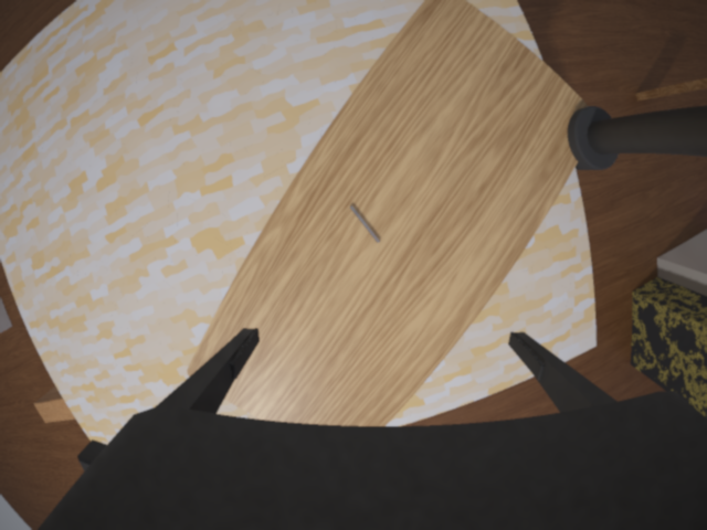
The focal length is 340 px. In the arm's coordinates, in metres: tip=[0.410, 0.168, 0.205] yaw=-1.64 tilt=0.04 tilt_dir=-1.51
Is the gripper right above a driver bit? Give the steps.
Driver bit: pixel (365, 223)
Spot straight below the gripper: (358, 229)
Offset right in the image ≈ 0.007 m
Offset up in the image ≈ 0.008 m
Image right, in the arm's axes = (cos(yaw), sin(yaw)) = (cos(-1.64), sin(-1.64)) = (-0.069, -0.998)
Image up, in the arm's axes = (-sin(yaw), cos(yaw)) = (0.998, -0.069)
Move = offset right × image right + offset up × image up = 0.007 × (-0.069, -0.998) + 0.008 × (0.998, -0.069) = (0.008, -0.008) m
Target = tip + move = (0.410, 0.168) + (0.008, -0.008) = (0.418, 0.160) m
Distance to move = √(0.008² + (-0.008)²) = 0.011 m
Lined up (within 0.02 m)? 0.011 < 0.02, so yes
